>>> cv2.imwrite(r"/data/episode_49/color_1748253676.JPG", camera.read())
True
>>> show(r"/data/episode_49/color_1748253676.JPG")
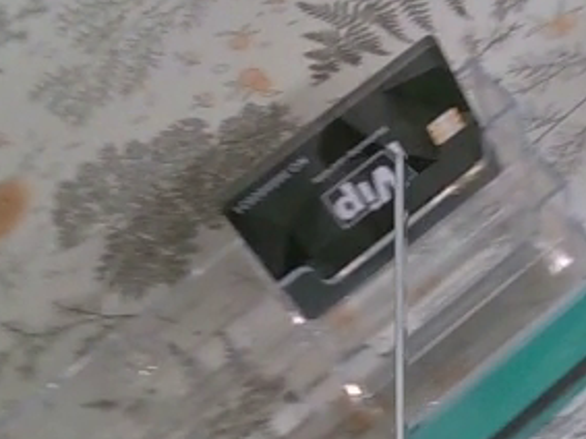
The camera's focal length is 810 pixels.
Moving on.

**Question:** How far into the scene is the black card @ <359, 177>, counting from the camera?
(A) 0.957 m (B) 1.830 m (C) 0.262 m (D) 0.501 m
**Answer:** C

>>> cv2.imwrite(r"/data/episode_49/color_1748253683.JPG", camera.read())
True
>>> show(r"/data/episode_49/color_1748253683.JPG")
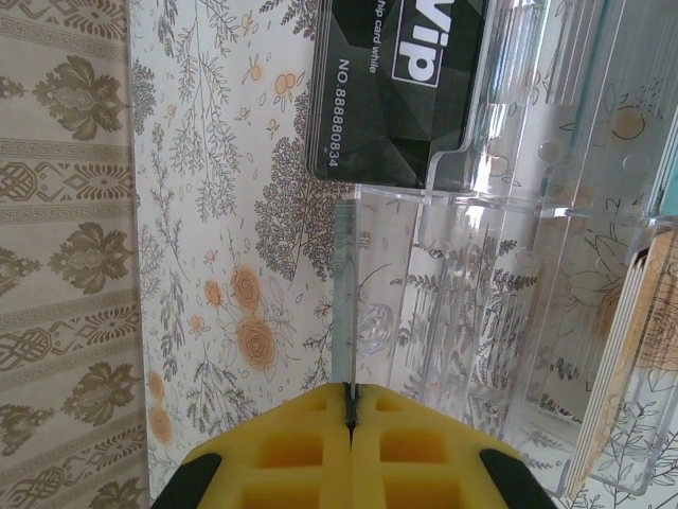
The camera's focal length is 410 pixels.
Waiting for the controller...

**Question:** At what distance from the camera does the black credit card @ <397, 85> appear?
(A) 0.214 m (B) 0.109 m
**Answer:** B

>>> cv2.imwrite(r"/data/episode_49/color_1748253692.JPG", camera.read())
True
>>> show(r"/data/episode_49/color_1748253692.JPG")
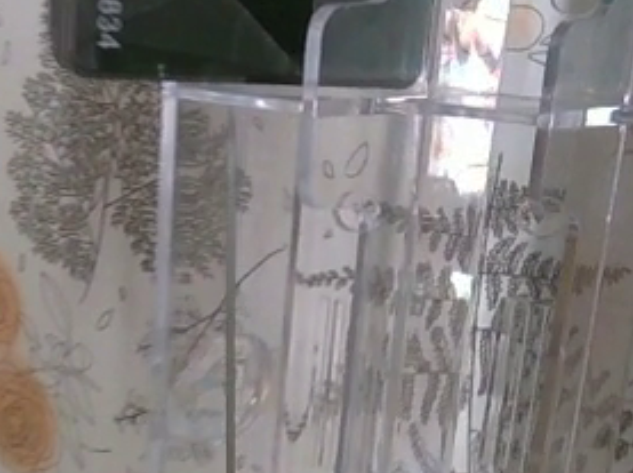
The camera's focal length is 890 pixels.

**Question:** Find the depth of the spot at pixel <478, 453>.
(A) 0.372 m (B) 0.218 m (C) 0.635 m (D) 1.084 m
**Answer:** B

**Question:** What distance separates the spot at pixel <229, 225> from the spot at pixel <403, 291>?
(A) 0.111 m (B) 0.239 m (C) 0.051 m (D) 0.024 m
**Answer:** C

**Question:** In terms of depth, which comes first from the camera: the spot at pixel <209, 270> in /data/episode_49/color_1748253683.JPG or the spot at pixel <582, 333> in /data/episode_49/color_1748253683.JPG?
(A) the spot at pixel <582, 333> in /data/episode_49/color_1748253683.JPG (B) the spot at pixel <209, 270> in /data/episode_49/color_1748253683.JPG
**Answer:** A

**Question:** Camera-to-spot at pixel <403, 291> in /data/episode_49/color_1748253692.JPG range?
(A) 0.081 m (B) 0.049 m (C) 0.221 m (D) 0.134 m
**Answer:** C

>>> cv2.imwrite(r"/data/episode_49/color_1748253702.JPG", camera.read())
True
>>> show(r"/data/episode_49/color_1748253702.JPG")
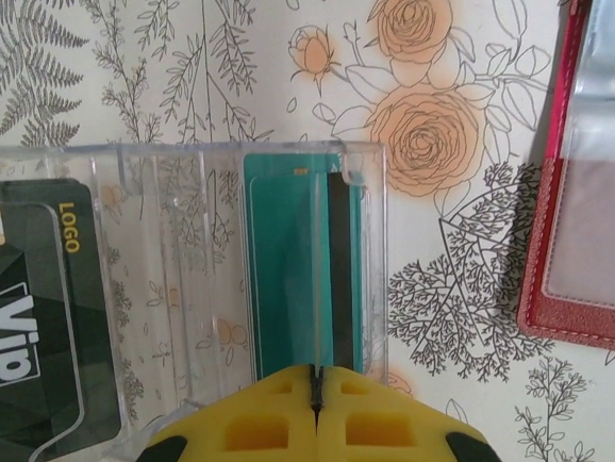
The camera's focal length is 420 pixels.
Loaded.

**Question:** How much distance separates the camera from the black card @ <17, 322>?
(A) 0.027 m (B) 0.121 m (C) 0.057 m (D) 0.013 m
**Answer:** B

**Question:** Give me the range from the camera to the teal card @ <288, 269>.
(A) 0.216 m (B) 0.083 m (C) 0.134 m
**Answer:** C

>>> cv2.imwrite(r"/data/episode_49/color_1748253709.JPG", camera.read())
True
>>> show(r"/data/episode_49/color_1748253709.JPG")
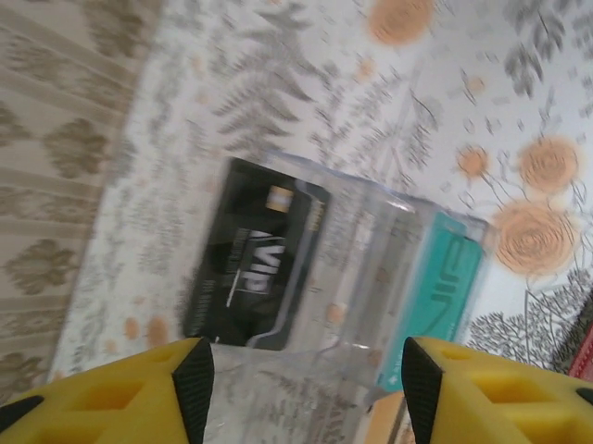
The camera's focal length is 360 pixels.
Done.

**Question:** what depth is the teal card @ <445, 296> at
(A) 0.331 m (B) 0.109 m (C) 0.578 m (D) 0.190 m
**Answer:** D

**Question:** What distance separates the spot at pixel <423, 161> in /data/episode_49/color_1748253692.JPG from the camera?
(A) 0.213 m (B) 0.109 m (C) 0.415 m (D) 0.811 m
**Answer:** A

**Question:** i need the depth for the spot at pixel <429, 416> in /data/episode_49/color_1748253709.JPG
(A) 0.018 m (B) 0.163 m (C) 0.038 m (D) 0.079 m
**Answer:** D

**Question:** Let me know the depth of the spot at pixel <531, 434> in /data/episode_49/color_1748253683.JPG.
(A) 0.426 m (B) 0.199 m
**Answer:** B

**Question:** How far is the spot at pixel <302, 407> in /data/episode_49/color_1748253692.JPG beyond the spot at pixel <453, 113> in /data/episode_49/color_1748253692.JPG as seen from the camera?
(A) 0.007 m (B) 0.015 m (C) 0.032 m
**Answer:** C

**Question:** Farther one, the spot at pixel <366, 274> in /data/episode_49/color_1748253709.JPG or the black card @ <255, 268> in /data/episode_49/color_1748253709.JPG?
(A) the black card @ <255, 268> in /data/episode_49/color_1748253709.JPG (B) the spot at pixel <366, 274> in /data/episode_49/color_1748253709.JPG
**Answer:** B

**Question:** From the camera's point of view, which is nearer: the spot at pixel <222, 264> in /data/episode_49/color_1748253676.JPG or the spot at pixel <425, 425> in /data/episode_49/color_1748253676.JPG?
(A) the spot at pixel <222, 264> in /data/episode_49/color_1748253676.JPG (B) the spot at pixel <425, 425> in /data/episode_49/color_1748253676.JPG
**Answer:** B

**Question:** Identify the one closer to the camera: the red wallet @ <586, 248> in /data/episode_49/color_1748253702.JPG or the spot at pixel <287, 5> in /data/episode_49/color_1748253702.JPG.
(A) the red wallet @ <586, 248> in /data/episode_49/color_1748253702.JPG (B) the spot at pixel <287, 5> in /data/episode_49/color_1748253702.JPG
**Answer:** A

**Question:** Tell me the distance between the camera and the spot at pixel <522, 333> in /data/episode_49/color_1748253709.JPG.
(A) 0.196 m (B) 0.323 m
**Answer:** A

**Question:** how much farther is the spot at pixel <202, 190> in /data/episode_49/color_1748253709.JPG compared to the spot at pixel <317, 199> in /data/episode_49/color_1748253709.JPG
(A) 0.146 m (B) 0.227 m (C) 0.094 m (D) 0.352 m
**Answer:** A

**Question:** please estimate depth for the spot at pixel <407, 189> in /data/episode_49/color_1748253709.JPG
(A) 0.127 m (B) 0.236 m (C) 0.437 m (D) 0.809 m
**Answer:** B

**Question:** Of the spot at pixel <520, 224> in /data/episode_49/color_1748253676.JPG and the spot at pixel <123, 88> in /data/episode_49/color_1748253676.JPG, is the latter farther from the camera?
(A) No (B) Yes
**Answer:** B

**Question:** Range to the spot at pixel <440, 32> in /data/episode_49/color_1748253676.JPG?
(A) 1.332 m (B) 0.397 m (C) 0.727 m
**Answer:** B

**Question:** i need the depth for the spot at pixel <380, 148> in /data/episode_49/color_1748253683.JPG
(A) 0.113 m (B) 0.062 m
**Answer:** A

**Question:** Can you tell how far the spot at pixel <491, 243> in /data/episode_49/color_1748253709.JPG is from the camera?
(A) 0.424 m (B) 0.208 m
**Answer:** B

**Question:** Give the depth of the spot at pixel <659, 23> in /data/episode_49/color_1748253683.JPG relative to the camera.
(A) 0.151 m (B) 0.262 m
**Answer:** A

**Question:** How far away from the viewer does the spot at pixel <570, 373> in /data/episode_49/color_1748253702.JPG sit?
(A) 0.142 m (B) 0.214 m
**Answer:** A

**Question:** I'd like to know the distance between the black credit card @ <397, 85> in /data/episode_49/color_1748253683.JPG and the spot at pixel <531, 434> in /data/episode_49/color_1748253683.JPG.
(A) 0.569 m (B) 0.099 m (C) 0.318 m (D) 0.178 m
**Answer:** D

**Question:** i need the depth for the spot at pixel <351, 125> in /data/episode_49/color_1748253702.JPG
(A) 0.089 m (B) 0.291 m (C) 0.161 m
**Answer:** C

